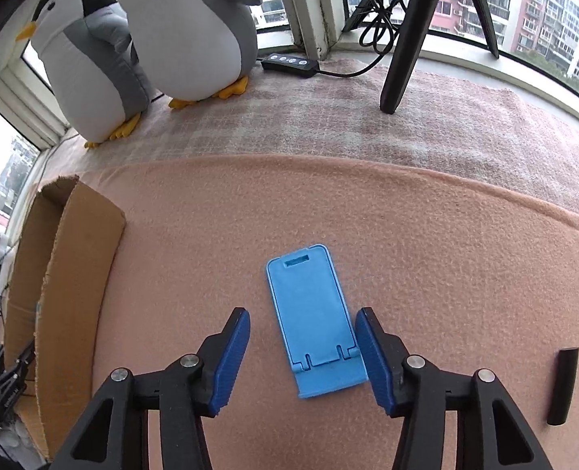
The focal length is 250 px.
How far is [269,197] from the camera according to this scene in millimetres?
163

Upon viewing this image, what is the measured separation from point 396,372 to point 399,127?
0.169 metres

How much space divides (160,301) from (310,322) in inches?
4.18

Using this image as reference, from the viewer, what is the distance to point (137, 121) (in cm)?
27.2

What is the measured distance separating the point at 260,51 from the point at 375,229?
0.263 meters

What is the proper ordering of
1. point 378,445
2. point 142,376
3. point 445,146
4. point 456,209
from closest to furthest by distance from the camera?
point 142,376
point 378,445
point 456,209
point 445,146

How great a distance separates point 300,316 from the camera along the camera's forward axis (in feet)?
0.402

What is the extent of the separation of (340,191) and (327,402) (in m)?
0.124

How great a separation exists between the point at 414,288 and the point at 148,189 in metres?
0.225

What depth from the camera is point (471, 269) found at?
0.373 feet

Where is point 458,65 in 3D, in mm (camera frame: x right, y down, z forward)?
(187, -198, 184)

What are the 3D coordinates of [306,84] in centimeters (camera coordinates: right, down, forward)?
(1.5, -14.6, 20.8)

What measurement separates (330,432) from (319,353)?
0.157 ft

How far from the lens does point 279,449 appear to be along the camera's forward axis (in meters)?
0.101

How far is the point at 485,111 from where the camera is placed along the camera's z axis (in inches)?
6.09

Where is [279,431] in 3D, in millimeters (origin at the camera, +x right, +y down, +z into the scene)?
(-7, 107, 105)

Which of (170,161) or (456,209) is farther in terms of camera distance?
(170,161)

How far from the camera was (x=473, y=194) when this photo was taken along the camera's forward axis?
0.129m

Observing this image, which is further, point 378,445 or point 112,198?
point 112,198

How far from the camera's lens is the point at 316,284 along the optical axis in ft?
0.418

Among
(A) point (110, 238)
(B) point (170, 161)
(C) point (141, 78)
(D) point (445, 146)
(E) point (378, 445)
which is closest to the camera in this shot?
(E) point (378, 445)

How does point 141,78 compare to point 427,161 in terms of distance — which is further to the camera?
point 141,78

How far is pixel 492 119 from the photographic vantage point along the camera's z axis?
0.150 m
